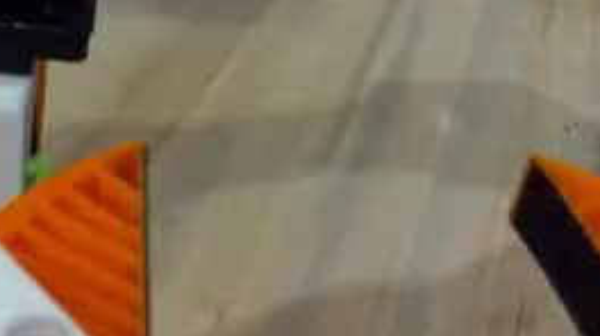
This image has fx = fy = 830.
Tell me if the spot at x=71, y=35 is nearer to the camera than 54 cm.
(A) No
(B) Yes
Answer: B
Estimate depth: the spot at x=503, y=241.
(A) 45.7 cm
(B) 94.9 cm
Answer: A
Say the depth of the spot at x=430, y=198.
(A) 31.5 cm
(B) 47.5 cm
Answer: B
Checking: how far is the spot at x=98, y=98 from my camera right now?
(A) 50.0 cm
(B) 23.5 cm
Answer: A
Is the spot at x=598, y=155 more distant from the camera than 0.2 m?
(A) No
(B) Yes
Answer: B
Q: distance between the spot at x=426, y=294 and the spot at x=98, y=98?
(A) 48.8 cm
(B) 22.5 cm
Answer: B
